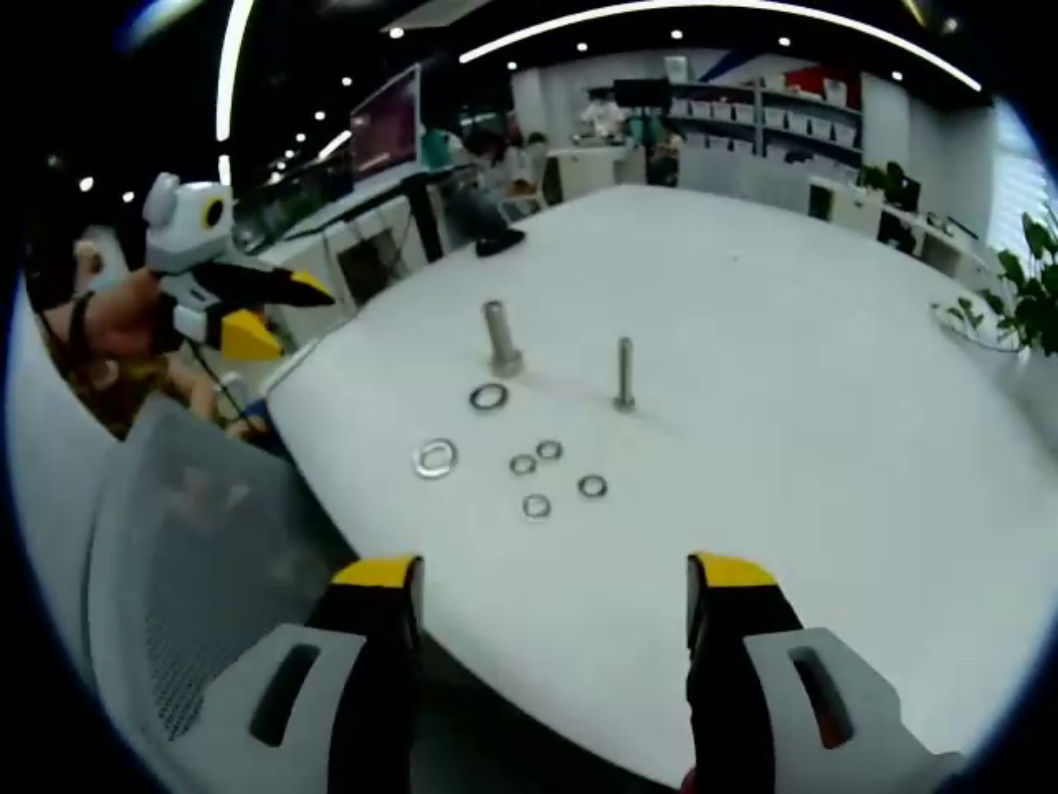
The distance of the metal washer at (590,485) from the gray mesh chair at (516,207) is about 2126 millimeters.
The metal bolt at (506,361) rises 65 millimeters from the table.
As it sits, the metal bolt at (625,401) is 58 millimeters tall.
